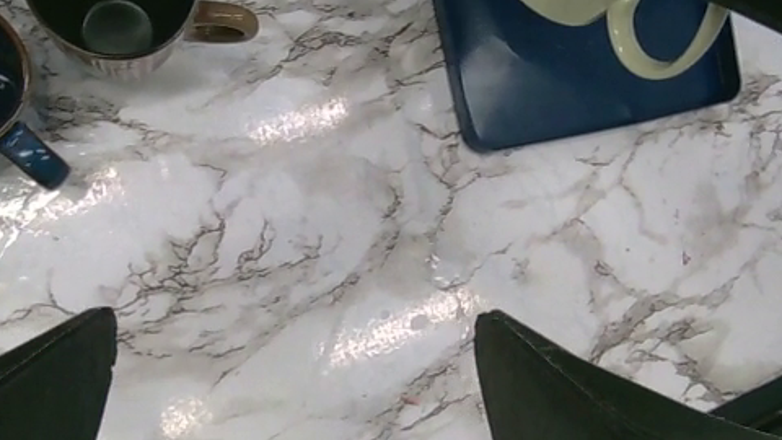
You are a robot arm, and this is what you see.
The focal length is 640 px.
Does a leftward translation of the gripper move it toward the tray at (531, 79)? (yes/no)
no
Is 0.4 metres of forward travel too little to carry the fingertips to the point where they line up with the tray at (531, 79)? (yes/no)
no
